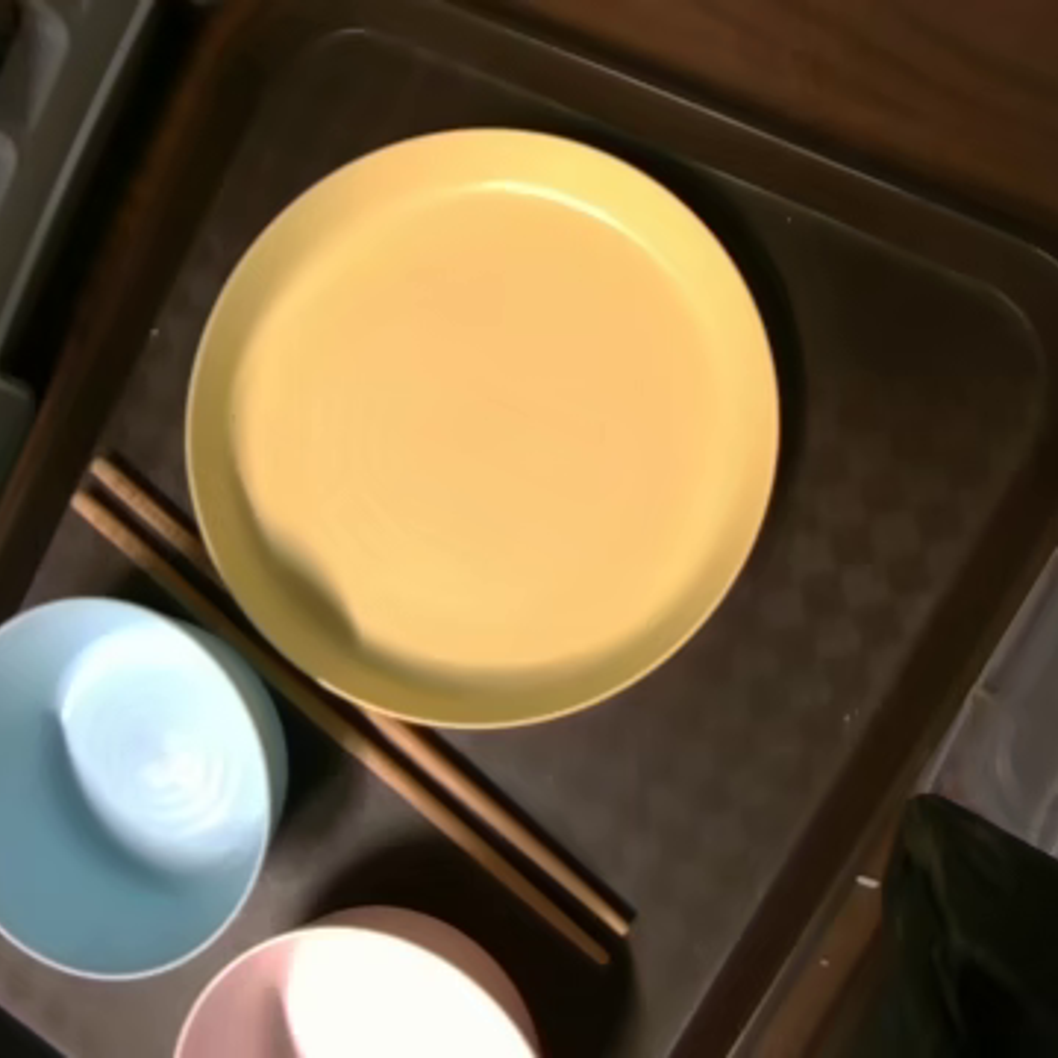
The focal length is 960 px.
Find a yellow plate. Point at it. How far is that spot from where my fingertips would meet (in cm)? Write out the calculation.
Where the fingertips would meet: pixel (400, 874), depth ≈ 9.5 cm
Yellow plate: pixel (486, 380), depth ≈ 31.2 cm
Ahead = object depth − fingertip depth = 31.2 − 9.5 = 21.7 cm
Right of the fingertips ≈ 2.7 cm
Down from the fingertips ≈ -8.2 cm
Total distance = √(ahead² + right² + down²) = √(21.7² + 2.7² + (-8.2)²) = 23.4 cm
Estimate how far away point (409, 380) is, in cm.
31.8
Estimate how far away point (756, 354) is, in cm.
27.9
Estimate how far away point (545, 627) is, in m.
0.31
